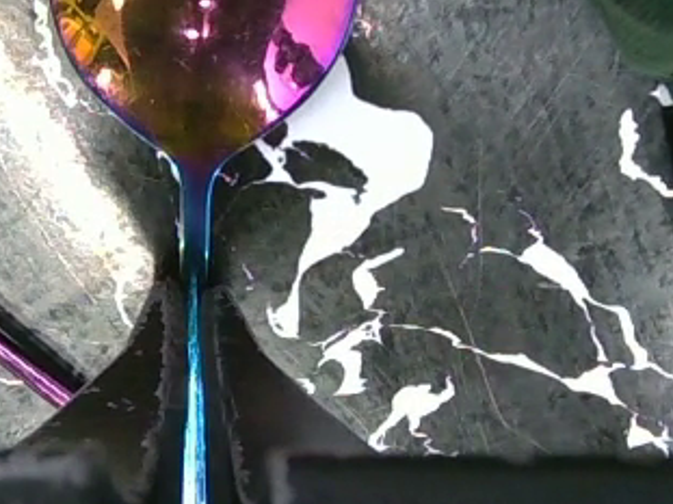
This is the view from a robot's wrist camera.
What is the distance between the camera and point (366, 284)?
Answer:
0.152m, roughly.
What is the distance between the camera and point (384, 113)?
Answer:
0.132m, roughly.
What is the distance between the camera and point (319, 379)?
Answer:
0.165m, roughly.
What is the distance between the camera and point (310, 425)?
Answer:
0.089m, roughly.
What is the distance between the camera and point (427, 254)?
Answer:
0.150m, roughly.
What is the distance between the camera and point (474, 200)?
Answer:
0.144m, roughly.
